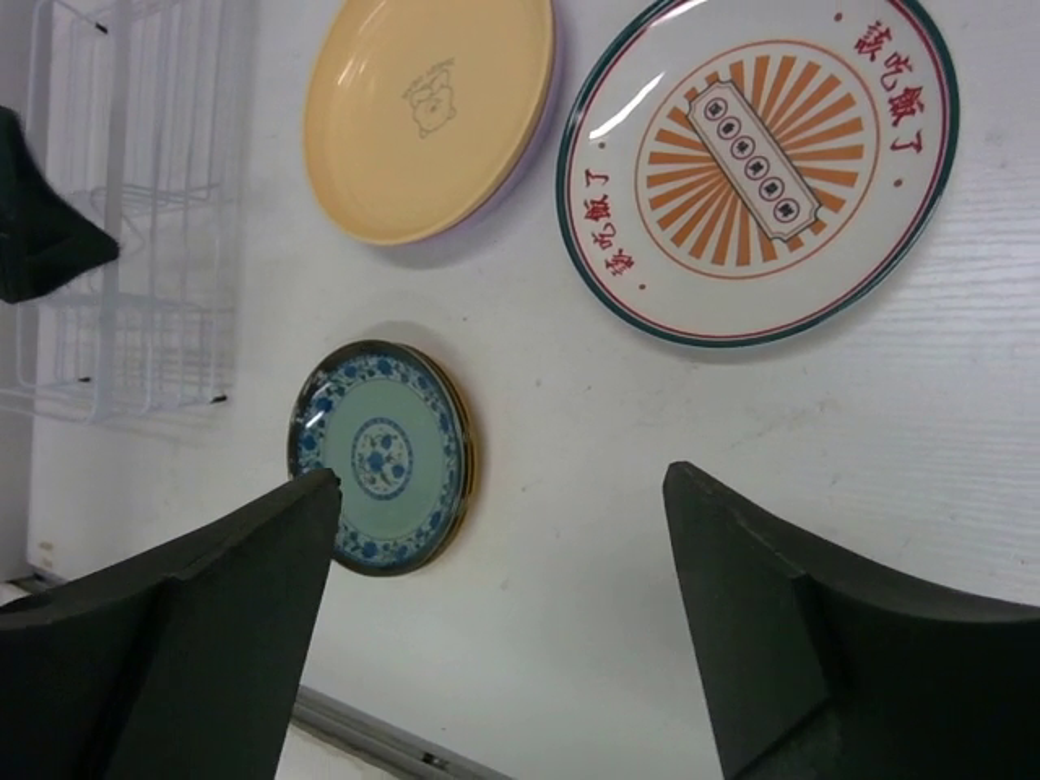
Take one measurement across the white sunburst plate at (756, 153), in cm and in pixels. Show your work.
True size ≈ 17.6 cm
Edges: (558, 173), (948, 173)
Apparent size = 948 − 558 = 390 px
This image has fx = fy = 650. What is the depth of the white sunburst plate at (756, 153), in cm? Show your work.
Depth = focal length × true size ÷ apparent size = 650 × 17.6 ÷ 390 = 29.3 cm
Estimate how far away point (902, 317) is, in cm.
27.9
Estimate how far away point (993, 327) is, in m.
0.262
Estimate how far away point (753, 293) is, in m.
0.296
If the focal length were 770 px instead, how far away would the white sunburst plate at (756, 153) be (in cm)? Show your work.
Depth = focal length × true size ÷ apparent size = 770 × 17.6 ÷ 390 = 34.7 cm
